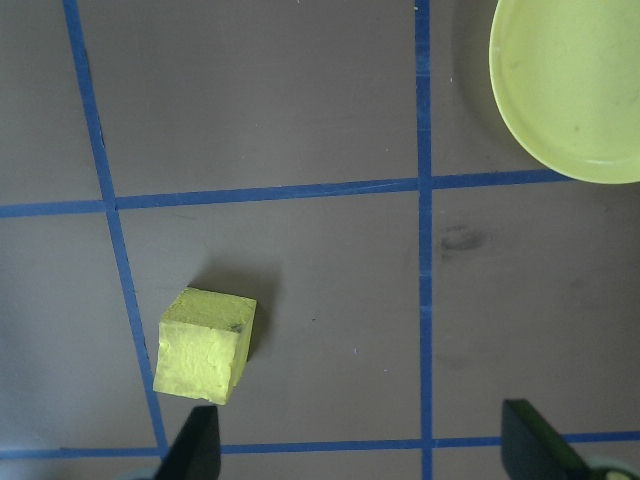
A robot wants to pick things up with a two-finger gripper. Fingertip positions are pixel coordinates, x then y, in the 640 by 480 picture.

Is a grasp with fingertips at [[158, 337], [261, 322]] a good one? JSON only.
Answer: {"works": true}

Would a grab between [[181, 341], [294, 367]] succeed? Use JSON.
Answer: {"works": false, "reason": "finger_hits_object"}

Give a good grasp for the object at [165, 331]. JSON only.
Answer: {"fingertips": [[150, 328], [264, 354]]}

